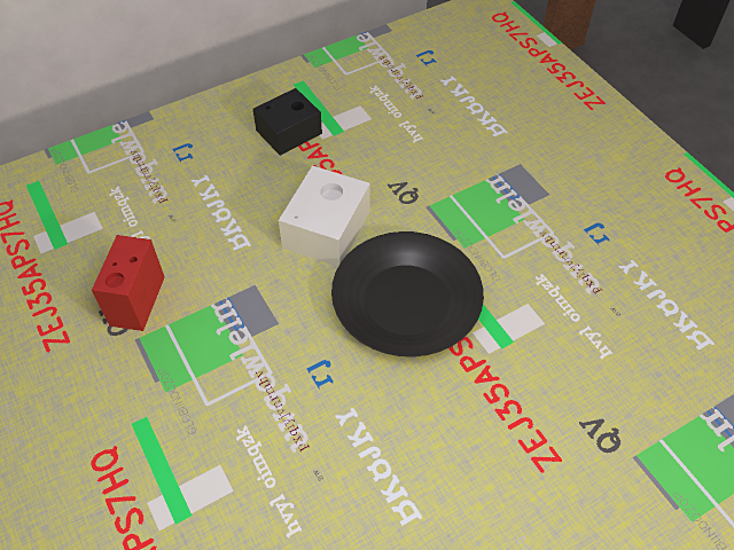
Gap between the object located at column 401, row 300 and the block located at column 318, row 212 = 0.6 cm
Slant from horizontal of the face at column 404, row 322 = 0 deg
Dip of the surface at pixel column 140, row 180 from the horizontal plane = 0 deg
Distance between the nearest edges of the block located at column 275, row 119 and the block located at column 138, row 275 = 23.1 cm
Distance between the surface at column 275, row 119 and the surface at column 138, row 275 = 29.7 cm
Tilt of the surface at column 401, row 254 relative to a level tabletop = 26 deg
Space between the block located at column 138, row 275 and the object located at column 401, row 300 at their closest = 19.9 cm
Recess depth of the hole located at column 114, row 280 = 0.7 cm
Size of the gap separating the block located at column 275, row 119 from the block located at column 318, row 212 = 8.3 cm
